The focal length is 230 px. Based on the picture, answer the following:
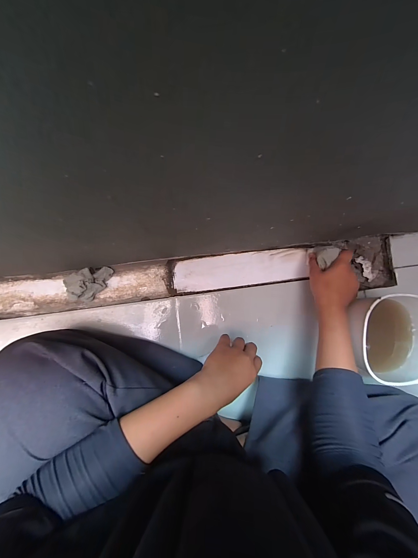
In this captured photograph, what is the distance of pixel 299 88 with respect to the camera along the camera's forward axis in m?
0.387

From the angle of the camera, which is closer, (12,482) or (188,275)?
(12,482)

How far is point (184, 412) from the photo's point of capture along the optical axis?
0.275 m

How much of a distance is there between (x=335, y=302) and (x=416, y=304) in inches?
6.02

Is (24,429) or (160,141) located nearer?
(24,429)

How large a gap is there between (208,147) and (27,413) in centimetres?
48.2

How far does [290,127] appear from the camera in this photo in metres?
0.410

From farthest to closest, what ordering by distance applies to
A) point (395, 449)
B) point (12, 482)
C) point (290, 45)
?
1. point (290, 45)
2. point (395, 449)
3. point (12, 482)

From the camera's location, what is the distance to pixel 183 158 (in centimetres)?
43.2

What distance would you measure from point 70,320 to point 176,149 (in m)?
0.361

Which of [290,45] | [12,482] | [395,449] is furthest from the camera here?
[290,45]

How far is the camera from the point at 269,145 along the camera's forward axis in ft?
1.413

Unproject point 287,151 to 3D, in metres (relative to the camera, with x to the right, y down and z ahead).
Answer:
(0.142, -0.231, 0.425)

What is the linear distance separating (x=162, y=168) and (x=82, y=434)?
1.362 feet

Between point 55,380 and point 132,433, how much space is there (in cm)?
11.1

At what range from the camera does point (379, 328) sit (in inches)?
19.00

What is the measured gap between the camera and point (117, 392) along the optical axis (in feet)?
1.015

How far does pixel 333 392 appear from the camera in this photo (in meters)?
0.332

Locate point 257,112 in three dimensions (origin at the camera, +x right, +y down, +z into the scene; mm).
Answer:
(87, -296, 417)

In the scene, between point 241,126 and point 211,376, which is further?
point 241,126

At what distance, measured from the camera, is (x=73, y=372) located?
286mm

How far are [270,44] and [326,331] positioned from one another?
46.6cm

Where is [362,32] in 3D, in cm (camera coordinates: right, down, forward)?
(21.4, -34.3, 32.6)
